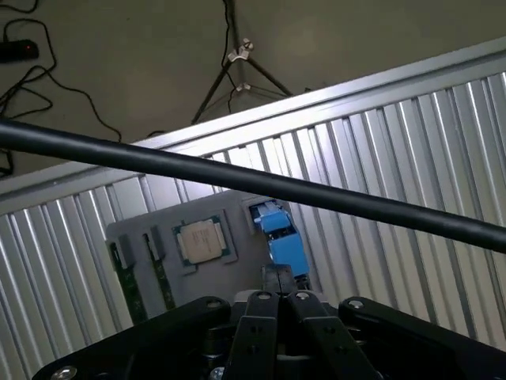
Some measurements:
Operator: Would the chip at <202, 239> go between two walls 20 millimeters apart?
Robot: no
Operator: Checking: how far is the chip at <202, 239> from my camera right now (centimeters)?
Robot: about 33 centimeters
